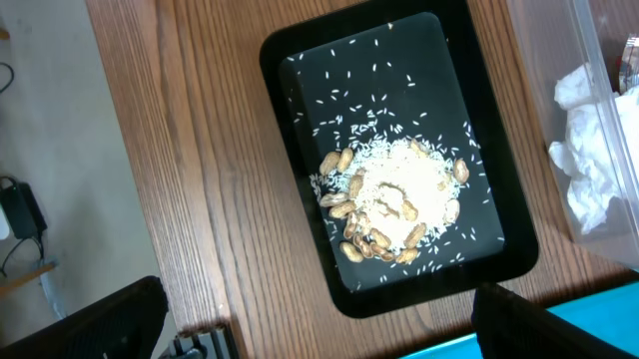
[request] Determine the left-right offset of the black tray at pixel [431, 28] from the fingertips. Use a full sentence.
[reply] With respect to the gripper tips, the lateral displacement of the black tray is 109 mm right.
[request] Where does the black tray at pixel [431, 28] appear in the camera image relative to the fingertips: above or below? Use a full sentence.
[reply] The black tray at pixel [431, 28] appears above the fingertips in the camera image.
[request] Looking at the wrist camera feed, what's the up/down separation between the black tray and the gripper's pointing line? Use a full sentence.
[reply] The tool-frame vertical offset from the gripper line to the black tray comes out to 67 mm up.
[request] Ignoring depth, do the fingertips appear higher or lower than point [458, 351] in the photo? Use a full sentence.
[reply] In the photo, the fingertips appear higher than point [458, 351].
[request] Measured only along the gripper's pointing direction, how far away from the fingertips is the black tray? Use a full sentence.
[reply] Depth-wise, along the approach, the black tray lies in front of the fingers by 278 mm.
